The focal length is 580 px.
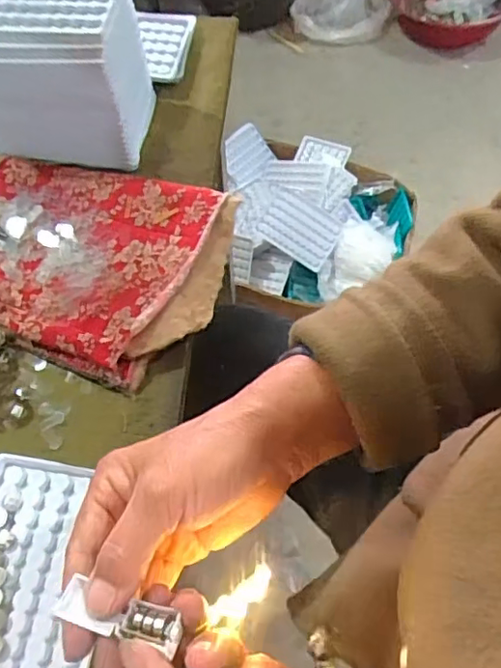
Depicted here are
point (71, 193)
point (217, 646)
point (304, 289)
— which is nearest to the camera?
point (217, 646)

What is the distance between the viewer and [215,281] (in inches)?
17.00

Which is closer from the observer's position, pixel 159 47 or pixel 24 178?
pixel 24 178

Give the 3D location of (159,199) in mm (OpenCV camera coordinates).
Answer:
(-72, -106, 460)

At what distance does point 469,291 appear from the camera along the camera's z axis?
307mm

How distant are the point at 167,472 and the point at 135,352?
0.147 m

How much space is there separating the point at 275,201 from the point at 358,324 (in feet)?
2.338

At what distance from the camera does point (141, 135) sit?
1.632 feet

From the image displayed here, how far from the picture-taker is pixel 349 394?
29.2 cm

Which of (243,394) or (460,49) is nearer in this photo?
(243,394)

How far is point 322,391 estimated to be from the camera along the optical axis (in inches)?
11.52

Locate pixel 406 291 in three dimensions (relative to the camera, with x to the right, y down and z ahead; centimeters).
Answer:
(8.2, -2.2, 31.1)

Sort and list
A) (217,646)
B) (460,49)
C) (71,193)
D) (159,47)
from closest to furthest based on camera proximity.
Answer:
(217,646), (71,193), (159,47), (460,49)

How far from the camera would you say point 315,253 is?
3.141ft

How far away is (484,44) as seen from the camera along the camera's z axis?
1.606 metres

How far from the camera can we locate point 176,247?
439 mm

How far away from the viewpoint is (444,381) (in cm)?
29.3

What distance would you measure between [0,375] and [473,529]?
12.51 inches

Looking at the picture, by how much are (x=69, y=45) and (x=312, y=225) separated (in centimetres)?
60.3

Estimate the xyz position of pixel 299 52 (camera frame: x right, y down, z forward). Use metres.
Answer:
(0.137, -0.793, 1.674)

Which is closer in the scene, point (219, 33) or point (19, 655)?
point (19, 655)

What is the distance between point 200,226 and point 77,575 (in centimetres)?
27.2

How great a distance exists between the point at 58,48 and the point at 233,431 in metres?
0.308
